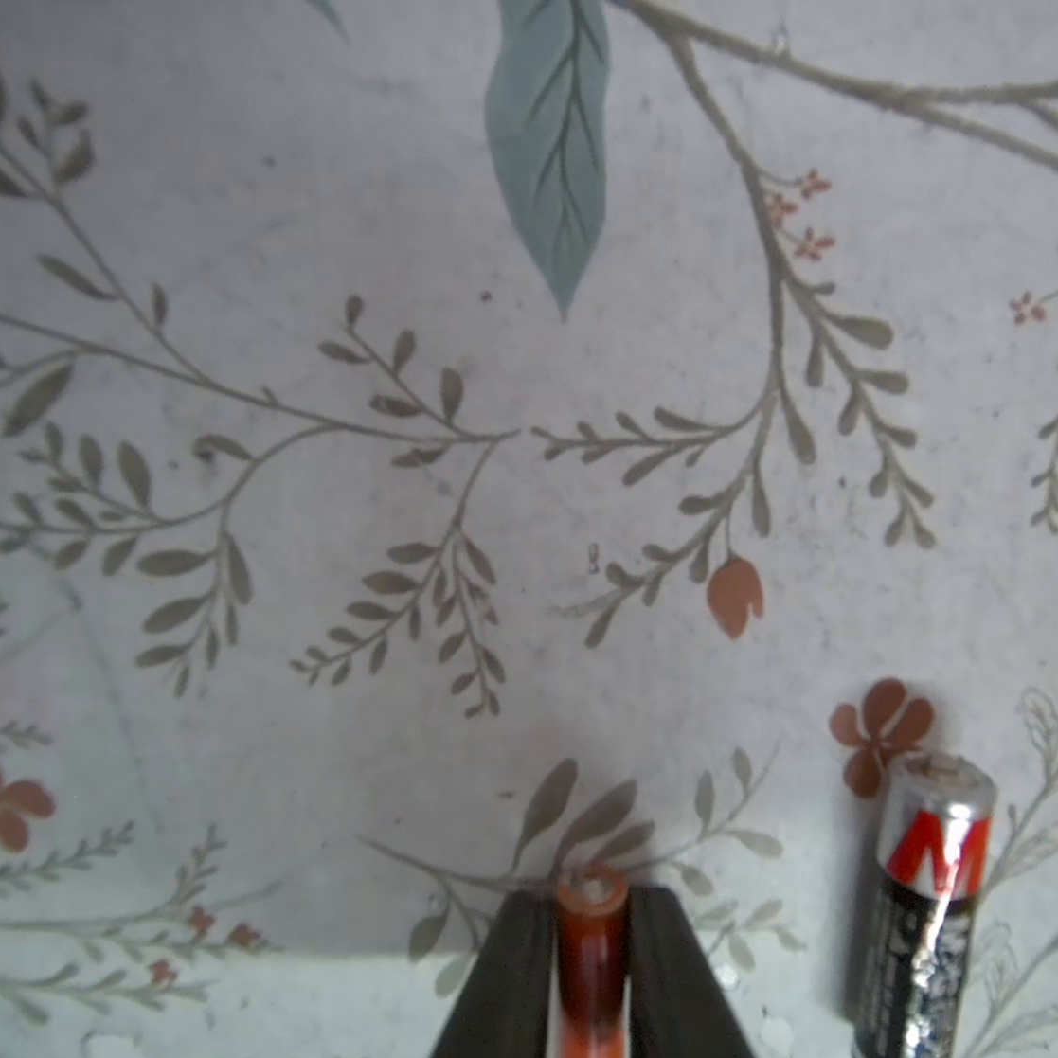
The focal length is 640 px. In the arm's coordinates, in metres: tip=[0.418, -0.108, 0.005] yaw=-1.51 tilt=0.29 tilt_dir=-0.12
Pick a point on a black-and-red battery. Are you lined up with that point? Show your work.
Black-and-red battery: pixel (943, 795)
Going straight down, the gripper lands at: (607, 912)
Offset right in the picture ~ 0.046 m
Offset up in the picture ~ 0.021 m
Picture right, in the arm's axes = (cos(yaw), sin(yaw)) = (cos(-1.51), sin(-1.51)) = (0.061, -0.998)
Picture up, in the arm's axes = (-sin(yaw), cos(yaw)) = (0.998, 0.061)
Move = offset right * picture right + offset up * picture up = 0.046 * (0.061, -0.998) + 0.021 * (0.998, 0.061) = (0.024, -0.045) m
New position = tip + move = (0.418, -0.108) + (0.024, -0.045) = (0.442, -0.153) m
Distance to move = sqrt(0.024**2 + (-0.045)**2) = 0.051 m
Lined up (within 0.02 m)? 0.051 >= 0.02, so no
